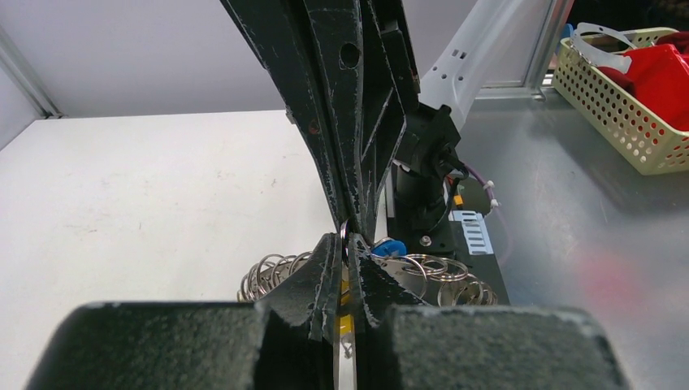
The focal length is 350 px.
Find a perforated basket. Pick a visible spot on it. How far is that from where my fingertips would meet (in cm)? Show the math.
Where the fingertips would meet: pixel (345, 241), depth: about 14.9 cm
Perforated basket: pixel (644, 138), depth: about 48.6 cm
Ahead = object depth - fingertip depth = 48.6 - 14.9 = 33.7 cm
Right of the fingertips: about 41.5 cm
Down from the fingertips: about -10.1 cm
Distance = sqrt(ahead^2 + right^2 + down^2) = sqrt(33.7^2 + 41.5^2 + (-10.1)^2) = 54.4 cm
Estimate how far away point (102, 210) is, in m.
0.51
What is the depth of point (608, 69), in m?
0.54
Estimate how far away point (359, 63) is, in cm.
14.3
